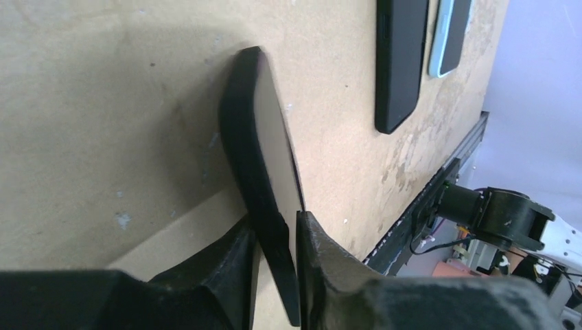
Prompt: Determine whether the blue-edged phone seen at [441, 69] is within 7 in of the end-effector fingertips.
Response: no

